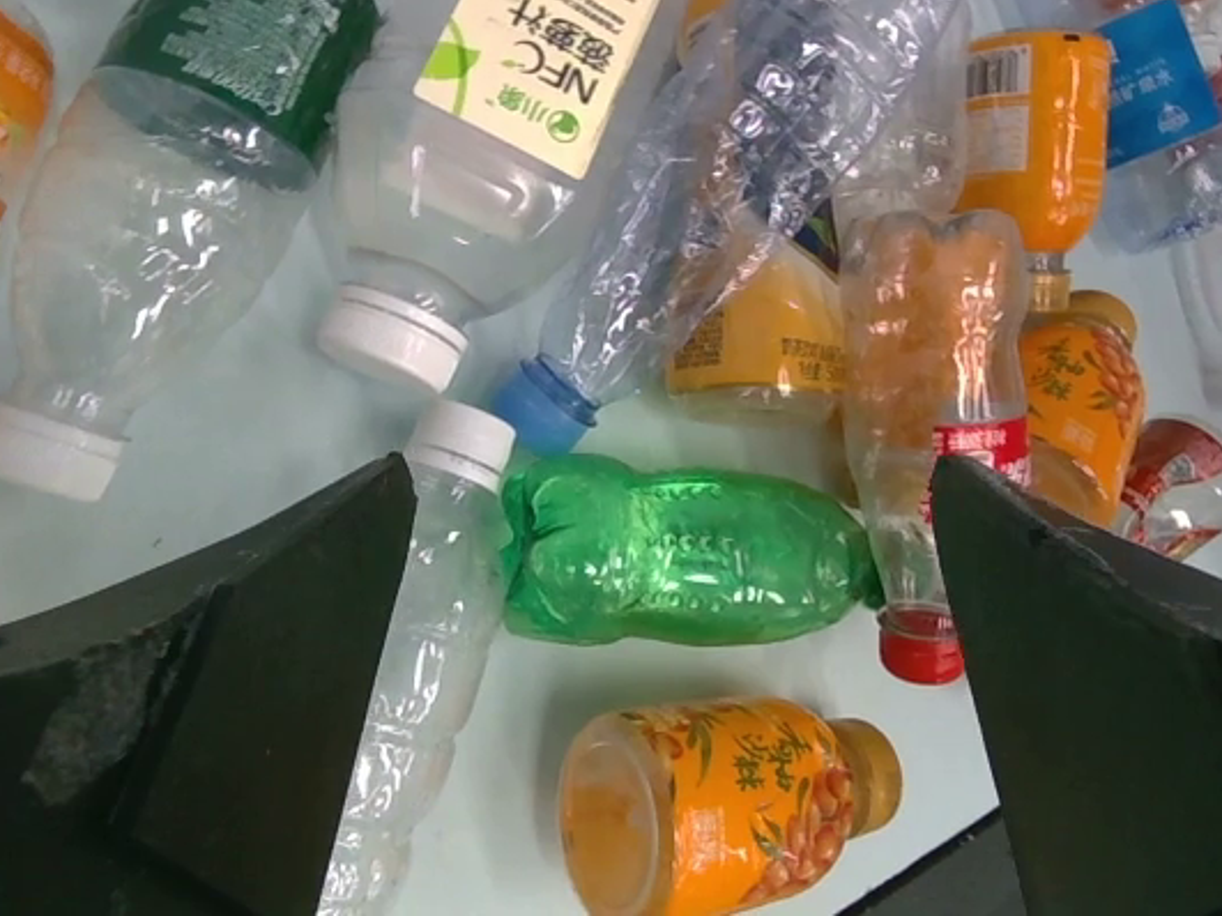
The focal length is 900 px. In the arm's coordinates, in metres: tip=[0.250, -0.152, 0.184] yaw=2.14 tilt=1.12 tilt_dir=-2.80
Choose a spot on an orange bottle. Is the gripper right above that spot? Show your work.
Orange bottle: pixel (719, 806)
Where the gripper would land: (486, 507)
Gap right in the picture: about 0.065 m
Gap up in the picture: about -0.086 m
Picture right, in the arm's axes = (cos(yaw), sin(yaw)) = (cos(2.14), sin(2.14)) = (-0.539, 0.842)
Picture up, in the arm's axes = (-sin(yaw), cos(yaw)) = (-0.842, -0.539)
Move = gap right * picture right + gap up * picture up = 0.065 * (-0.539, 0.842) + (-0.086) * (-0.842, -0.539) = (0.037, 0.101) m
New position = tip + move = (0.250, -0.152) + (0.037, 0.101) = (0.287, -0.051) m
Distance to move = sqrt(0.037^2 + 0.101^2) = 0.108 m
Lined up (within 0.02 m)? 0.108 >= 0.02, so no
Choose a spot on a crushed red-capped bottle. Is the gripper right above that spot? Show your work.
Crushed red-capped bottle: pixel (933, 284)
Where the gripper would land: (486, 507)
Gap right in the picture: about 0.128 m
Gap up in the picture: about 0.069 m
Picture right, in the arm's axes = (cos(yaw), sin(yaw)) = (cos(2.14), sin(2.14)) = (-0.539, 0.842)
Picture up, in the arm's axes = (-sin(yaw), cos(yaw)) = (-0.842, -0.539)
Move = gap right * picture right + gap up * picture up = 0.128 * (-0.539, 0.842) + 0.069 * (-0.842, -0.539) = (-0.127, 0.071) m
New position = tip + move = (0.250, -0.152) + (-0.127, 0.071) = (0.123, -0.081) m
Distance to move = sqrt((-0.127)^2 + 0.071^2) = 0.145 m
Lined up (within 0.02 m)? 0.145 >= 0.02, so no
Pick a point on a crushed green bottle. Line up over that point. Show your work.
Crushed green bottle: pixel (677, 558)
Where the gripper would land: (486, 507)
Gap right in the picture: about 0.059 m
Gap up in the picture: about -0.017 m
Picture right, in the arm's axes = (cos(yaw), sin(yaw)) = (cos(2.14), sin(2.14)) = (-0.539, 0.842)
Picture up, in the arm's axes = (-sin(yaw), cos(yaw)) = (-0.842, -0.539)
Move = gap right * picture right + gap up * picture up = 0.059 * (-0.539, 0.842) + (-0.017) * (-0.842, -0.539) = (-0.017, 0.059) m
New position = tip + move = (0.250, -0.152) + (-0.017, 0.059) = (0.233, -0.093) m
Distance to move = sqrt((-0.017)^2 + 0.059^2) = 0.061 m
Lined up before moving (within 0.02 m)? 0.061 >= 0.02, so no
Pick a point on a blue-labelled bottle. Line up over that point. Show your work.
Blue-labelled bottle: pixel (799, 70)
Where the gripper would land: (486, 507)
Gap right in the picture: about 0.082 m
Gap up in the picture: about 0.134 m
Picture right, in the arm's axes = (cos(yaw), sin(yaw)) = (cos(2.14), sin(2.14)) = (-0.539, 0.842)
Picture up, in the arm's axes = (-sin(yaw), cos(yaw)) = (-0.842, -0.539)
Move = gap right * picture right + gap up * picture up = 0.082 * (-0.539, 0.842) + 0.134 * (-0.842, -0.539) = (-0.157, -0.003) m
New position = tip + move = (0.250, -0.152) + (-0.157, -0.003) = (0.093, -0.155) m
Distance to move = sqrt((-0.157)^2 + (-0.003)^2) = 0.157 m
Lined up before moving (within 0.02 m)? 0.157 >= 0.02, so no
